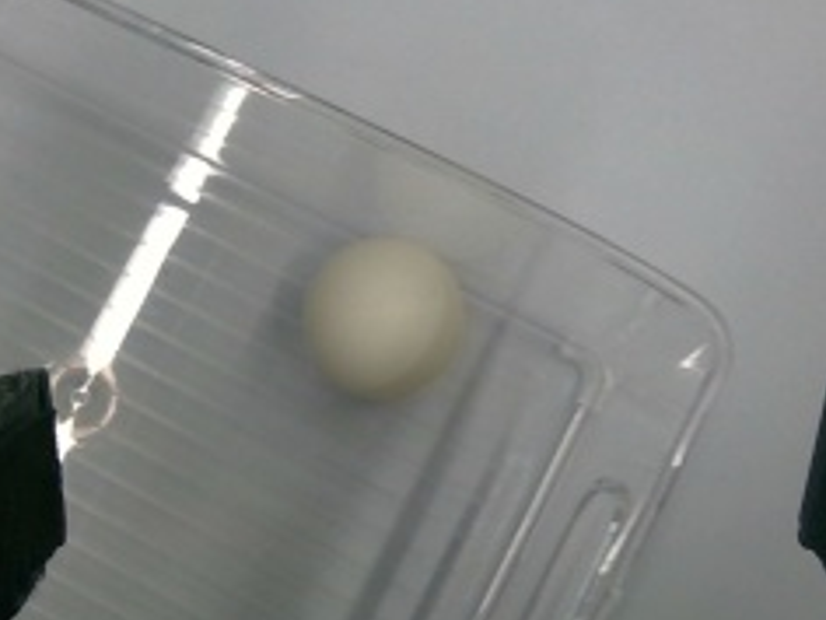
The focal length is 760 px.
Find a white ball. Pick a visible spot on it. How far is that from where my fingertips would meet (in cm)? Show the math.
Where the fingertips would meet: pixel (429, 397), depth ≈ 11.4 cm
White ball: pixel (386, 310), depth ≈ 17.7 cm
Forward = object depth − fingertip depth = 17.7 − 11.4 = 6.3 cm
Right of the fingertips ≈ -0.4 cm
Down from the fingertips ≈ -1.6 cm
Straight-line distance = √(forward² + right² + down²) = √(6.3² + (-0.4)² + (-1.6)²) = 6.5 cm
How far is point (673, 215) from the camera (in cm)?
22.1
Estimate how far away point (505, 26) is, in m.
0.226
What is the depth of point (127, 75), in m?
0.228
